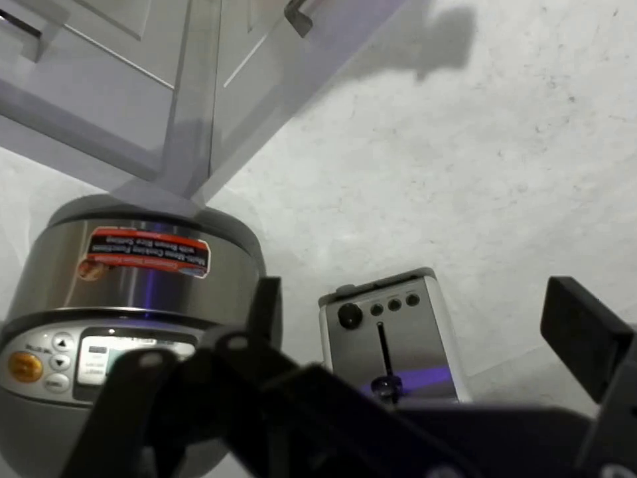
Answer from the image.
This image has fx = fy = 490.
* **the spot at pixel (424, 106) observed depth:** 41.8 cm.
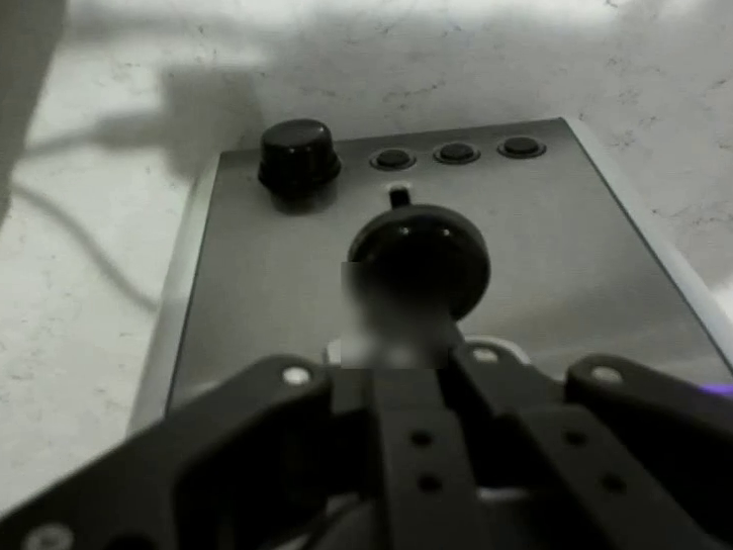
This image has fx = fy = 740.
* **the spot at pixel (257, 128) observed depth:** 30.4 cm.
